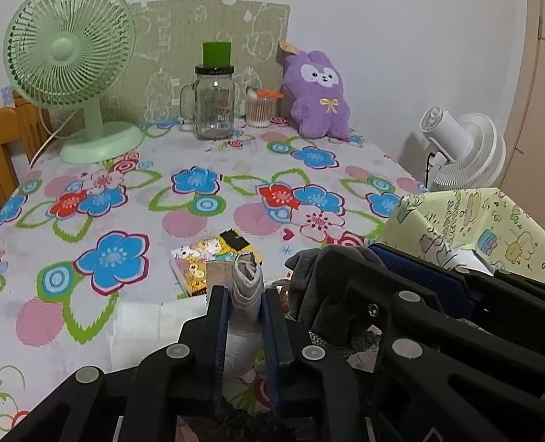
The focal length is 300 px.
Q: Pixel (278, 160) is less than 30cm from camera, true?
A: no
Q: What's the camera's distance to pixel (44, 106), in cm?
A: It's about 33cm away.
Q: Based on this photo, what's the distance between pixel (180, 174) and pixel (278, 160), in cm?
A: Roughly 16cm in a straight line.
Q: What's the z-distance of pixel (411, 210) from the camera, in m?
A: 0.22m or so.
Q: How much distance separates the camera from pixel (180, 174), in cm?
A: Depth: 42cm.
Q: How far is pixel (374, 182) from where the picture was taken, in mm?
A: About 463mm from the camera.
